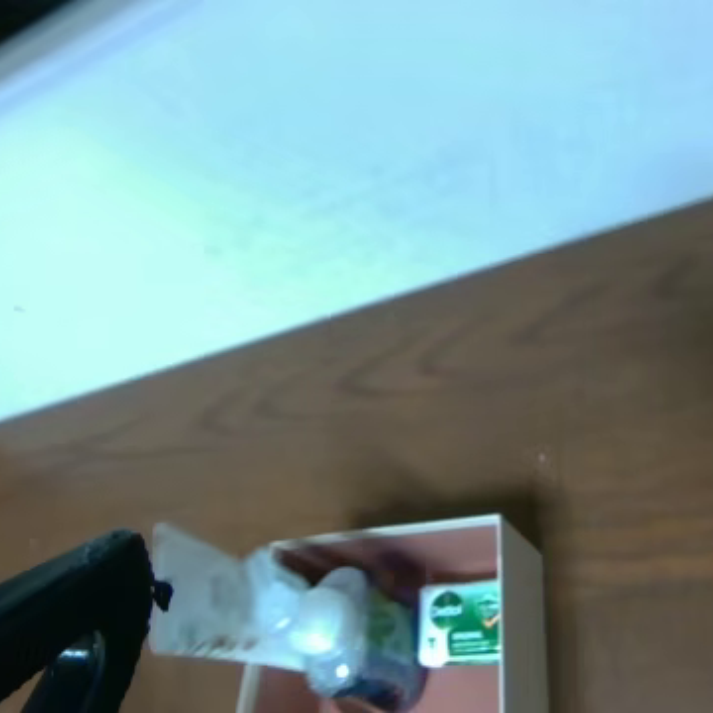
[request] What's the distance between the gripper's fingertips and the bottle at (349, 632)? Reply in plain English.
[reply] From the fingertips, the distance to the bottle at (349, 632) comes to 347 mm.
